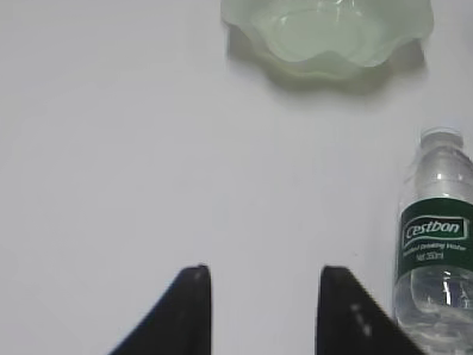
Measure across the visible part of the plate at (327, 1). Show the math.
Physical span ≈ 20.0 cm
Edge pixels: (220, 2), (432, 13)
Span in pixels = √((432 - 220)² + (13 - 2)²) = 212 px
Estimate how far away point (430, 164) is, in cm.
42.8
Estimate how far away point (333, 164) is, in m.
0.48
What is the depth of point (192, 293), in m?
0.10
